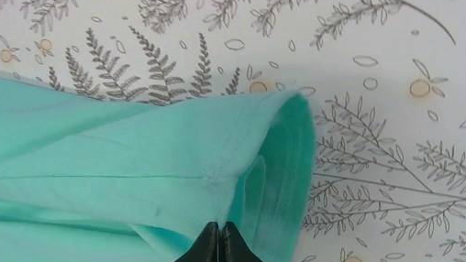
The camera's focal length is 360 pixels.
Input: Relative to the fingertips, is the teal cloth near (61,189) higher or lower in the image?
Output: higher
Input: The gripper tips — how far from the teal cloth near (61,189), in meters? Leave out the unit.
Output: 0.117
